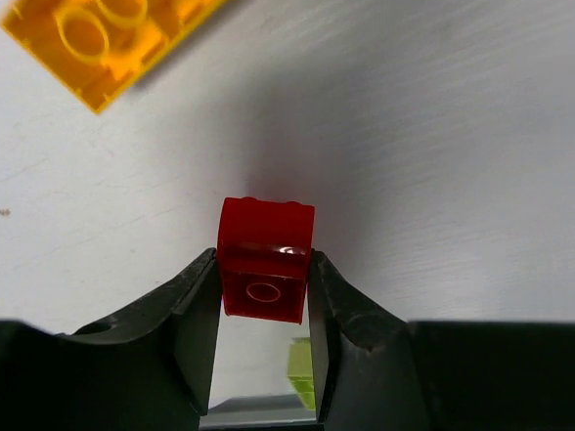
1. Which is farther away in this picture, pixel 320,197 or pixel 199,78?
[A] pixel 320,197 [B] pixel 199,78
A
2. Estimate how far from the lens pixel 471,343 is.
[A] 0.5 cm [B] 3.3 cm [C] 0.9 cm [D] 1.7 cm
B
3. What's the difference between how far pixel 555,266 is and how far pixel 134,319 is from the camera?
[A] 4.1 cm [B] 8.2 cm [C] 1.0 cm [D] 2.1 cm
B
4. How far away from the viewer does pixel 96,309 sit?
[A] 23.3 cm [B] 50.0 cm
A
